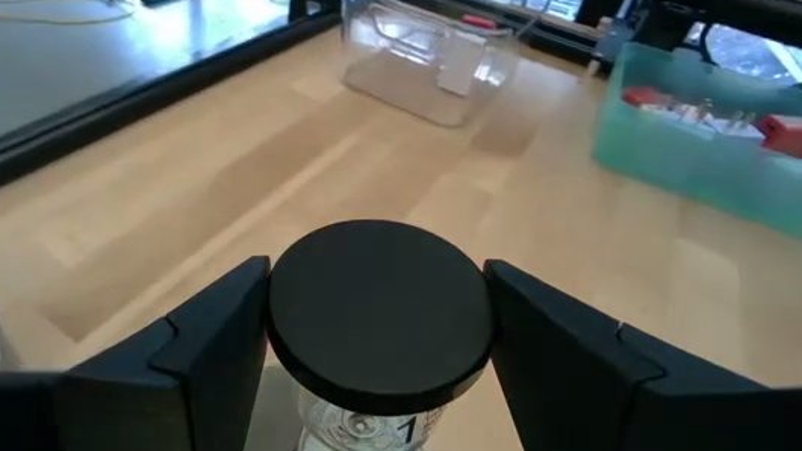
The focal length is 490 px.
Query: How far off is the round black top cap at 379,327 from whoever took this picture?
Result: Approximately 9.0 cm
Query: Looking at the picture, what's the actual width of the round black top cap at 379,327?
Result: Approximately 4.2 cm
